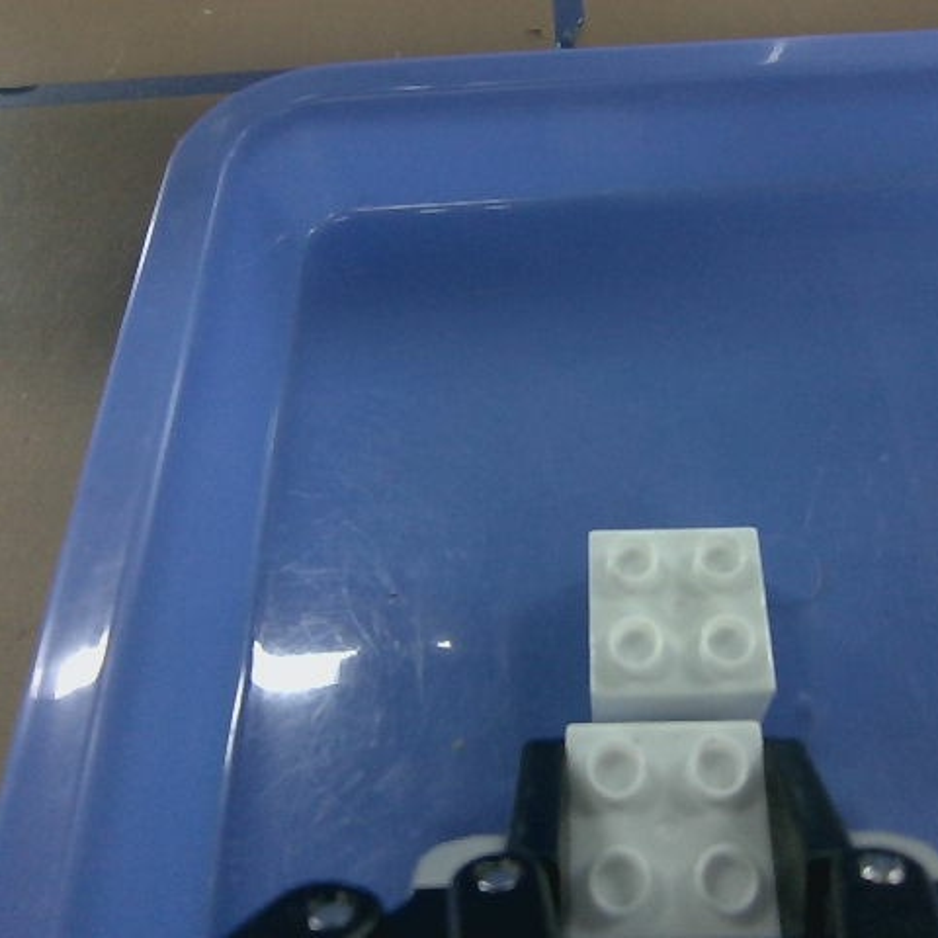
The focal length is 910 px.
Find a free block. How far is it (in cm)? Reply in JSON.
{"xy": [677, 614], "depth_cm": 16.4}
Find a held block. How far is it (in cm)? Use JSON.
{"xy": [669, 829], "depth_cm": 13.8}
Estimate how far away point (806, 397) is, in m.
0.21
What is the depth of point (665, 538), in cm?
17.2
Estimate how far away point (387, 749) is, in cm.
17.2
